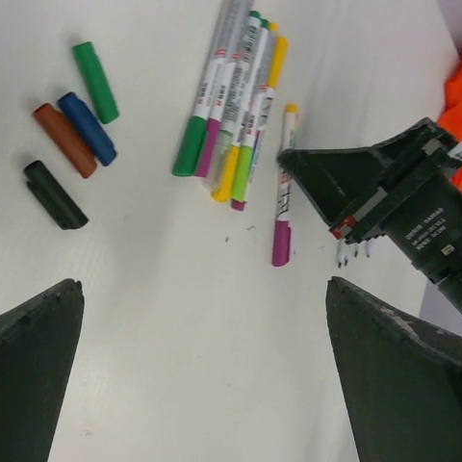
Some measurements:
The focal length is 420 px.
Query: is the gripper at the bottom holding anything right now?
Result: no, its jaws are open with only bare table between them.
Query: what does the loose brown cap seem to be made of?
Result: plastic, by the look of it
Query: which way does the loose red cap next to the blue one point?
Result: that cap is brown, not red
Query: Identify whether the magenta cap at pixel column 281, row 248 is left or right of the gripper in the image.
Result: Right.
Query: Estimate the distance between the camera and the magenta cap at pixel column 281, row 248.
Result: 37.2 cm.
